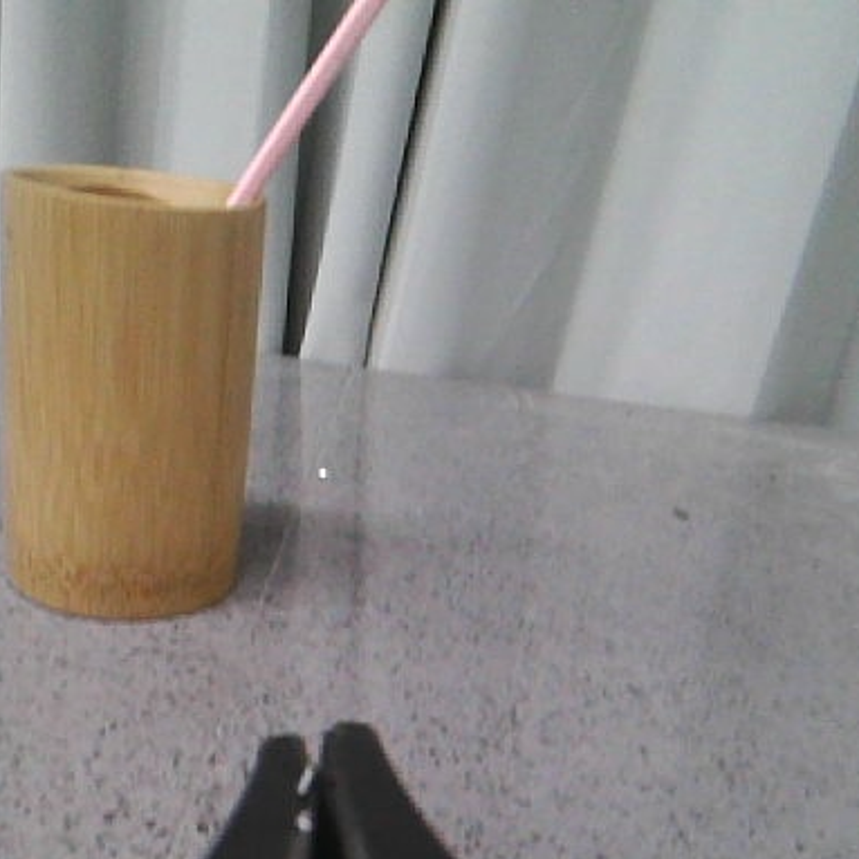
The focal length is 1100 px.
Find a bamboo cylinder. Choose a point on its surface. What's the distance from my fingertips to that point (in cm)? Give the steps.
Where the fingertips would meet: pixel (339, 815), depth ≈ 11.7 cm
Bamboo cylinder: pixel (131, 270), depth ≈ 30.4 cm
Ahead = object depth - fingertip depth = 30.4 - 11.7 = 18.7 cm
Right of the fingertips ≈ -5.2 cm
Down from the fingertips ≈ -9.8 cm
Distance = sqrt(ahead^2 + right^2 + down^2) = sqrt(18.7^2 + (-5.2)^2 + (-9.8)^2) = 21.7 cm
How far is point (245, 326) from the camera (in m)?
0.332
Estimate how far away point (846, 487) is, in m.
0.561
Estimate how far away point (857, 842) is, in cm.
28.5
